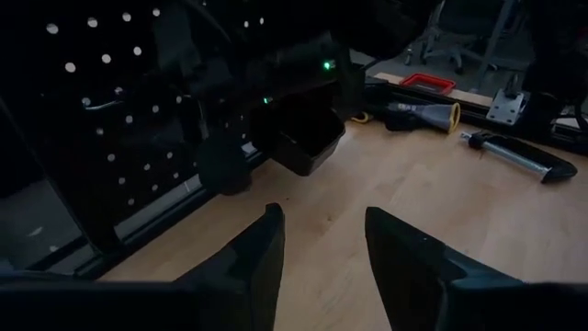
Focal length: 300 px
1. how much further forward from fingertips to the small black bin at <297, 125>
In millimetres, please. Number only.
296
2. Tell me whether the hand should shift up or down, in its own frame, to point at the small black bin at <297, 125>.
down
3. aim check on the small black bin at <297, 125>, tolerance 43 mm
yes
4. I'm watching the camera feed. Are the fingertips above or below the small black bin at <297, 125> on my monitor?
below
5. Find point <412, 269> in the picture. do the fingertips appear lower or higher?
higher
